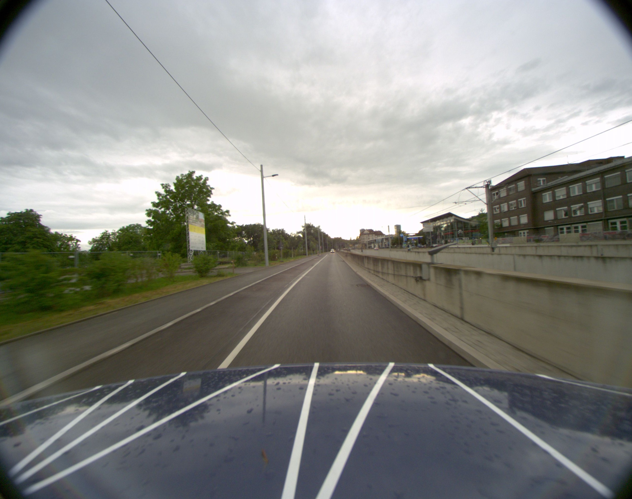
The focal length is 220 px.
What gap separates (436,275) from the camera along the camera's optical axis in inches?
194

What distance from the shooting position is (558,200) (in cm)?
4440

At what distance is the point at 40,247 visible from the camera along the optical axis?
45.0 meters

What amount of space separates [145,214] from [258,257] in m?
24.7

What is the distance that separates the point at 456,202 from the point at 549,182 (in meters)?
47.1

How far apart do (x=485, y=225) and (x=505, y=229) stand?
19.2 metres

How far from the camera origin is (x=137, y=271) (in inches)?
385

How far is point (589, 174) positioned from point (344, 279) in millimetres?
54674

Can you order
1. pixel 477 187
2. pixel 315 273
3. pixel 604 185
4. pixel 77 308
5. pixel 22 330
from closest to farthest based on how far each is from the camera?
pixel 22 330
pixel 77 308
pixel 315 273
pixel 477 187
pixel 604 185

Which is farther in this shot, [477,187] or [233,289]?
[477,187]

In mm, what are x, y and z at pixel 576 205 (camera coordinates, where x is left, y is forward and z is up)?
(-48126, 41181, 8549)

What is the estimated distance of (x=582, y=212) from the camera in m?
46.6

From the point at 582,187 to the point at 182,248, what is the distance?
238 ft

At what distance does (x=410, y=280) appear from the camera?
6.54 metres

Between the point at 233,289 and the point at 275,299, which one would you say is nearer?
the point at 275,299

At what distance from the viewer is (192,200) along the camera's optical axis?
37603mm

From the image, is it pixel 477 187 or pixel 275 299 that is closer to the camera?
pixel 275 299

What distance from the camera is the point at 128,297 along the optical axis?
28.4ft

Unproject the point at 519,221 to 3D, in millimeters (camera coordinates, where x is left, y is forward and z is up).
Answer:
(-47878, 52449, 7158)

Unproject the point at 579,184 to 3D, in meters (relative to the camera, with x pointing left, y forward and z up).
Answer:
(-47.87, 40.47, 12.29)

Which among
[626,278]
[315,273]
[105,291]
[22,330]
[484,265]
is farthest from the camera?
[484,265]

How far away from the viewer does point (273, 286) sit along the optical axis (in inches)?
419

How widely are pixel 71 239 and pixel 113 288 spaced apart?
9184cm
